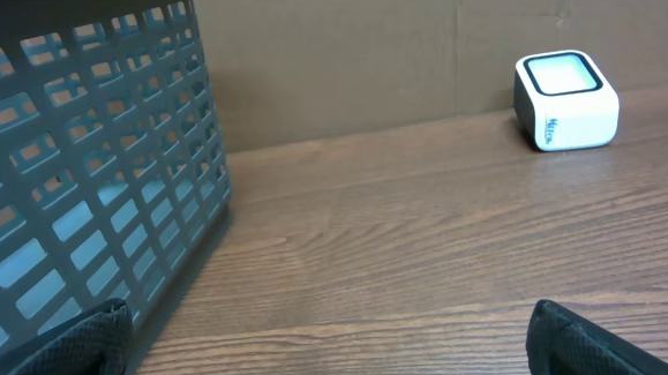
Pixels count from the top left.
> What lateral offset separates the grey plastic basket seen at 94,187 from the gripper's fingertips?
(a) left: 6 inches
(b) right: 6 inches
a
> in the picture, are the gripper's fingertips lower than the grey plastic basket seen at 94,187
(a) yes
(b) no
a
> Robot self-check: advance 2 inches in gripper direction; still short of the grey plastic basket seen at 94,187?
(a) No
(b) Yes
b
